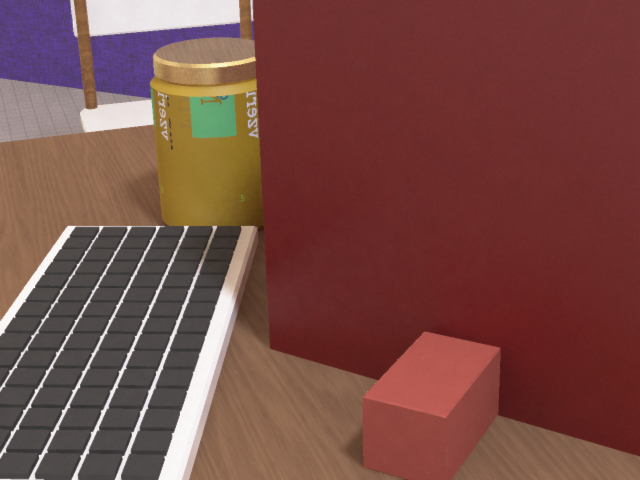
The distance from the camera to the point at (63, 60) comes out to 4557 mm.
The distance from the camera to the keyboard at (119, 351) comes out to 594 mm.
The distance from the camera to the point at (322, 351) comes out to 607 mm.
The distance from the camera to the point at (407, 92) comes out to 523 mm.
